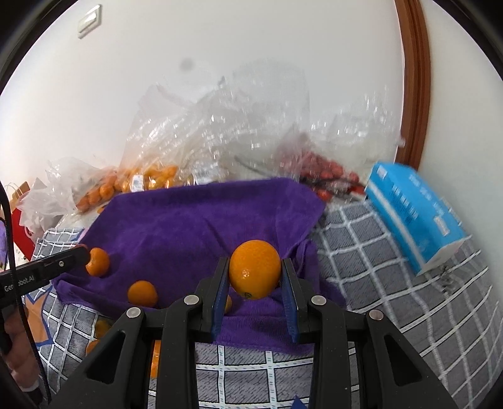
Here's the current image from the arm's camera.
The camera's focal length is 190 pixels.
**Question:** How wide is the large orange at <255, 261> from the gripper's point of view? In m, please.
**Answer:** 0.03 metres

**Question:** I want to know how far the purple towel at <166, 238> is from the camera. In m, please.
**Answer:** 0.25 metres

